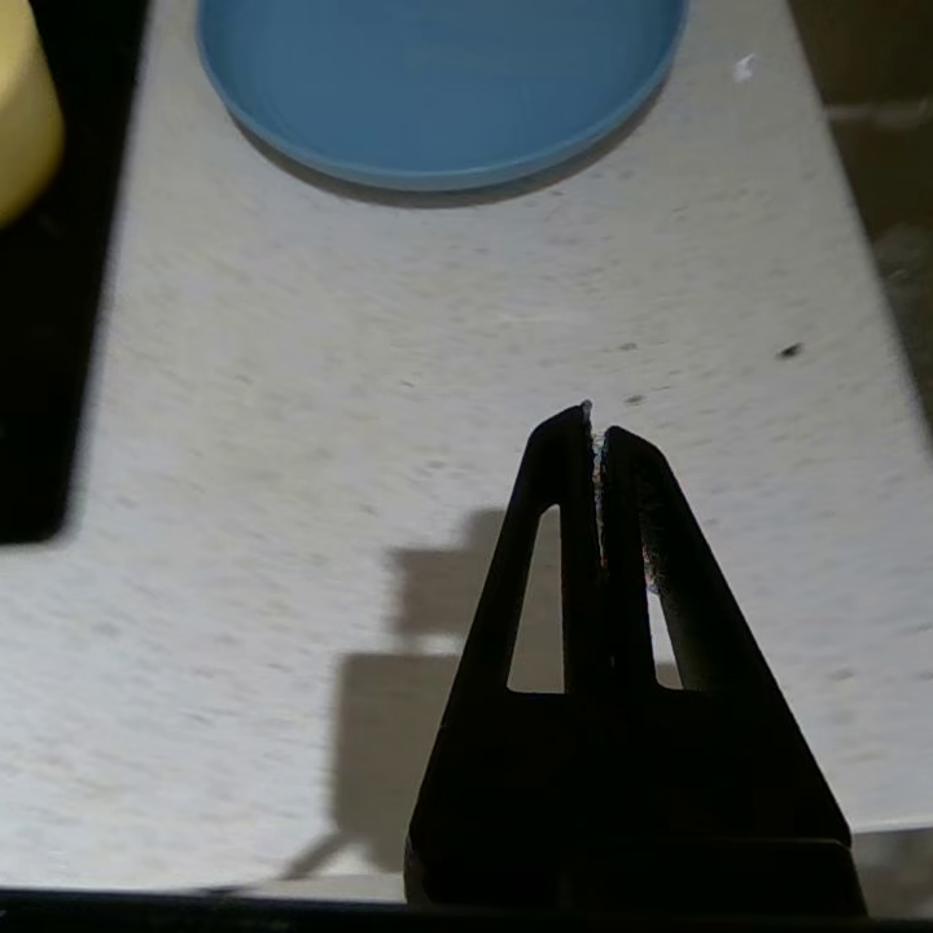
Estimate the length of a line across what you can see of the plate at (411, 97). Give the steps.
Real size ~ 16.9 cm
Edge pixels: (219, 97), (655, 97)
Apparent size = 655 - 219 = 436 px
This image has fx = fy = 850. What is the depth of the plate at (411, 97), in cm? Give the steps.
Depth = focal length * real size / apparent size = 850 * 16.9 / 436 = 32.9 cm
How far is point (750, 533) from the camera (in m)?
0.28
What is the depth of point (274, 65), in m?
0.35
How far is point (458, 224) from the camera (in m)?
0.33
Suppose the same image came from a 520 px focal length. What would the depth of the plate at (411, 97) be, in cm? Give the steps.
Depth = focal length * real size / apparent size = 520 * 16.9 / 436 = 20.2 cm
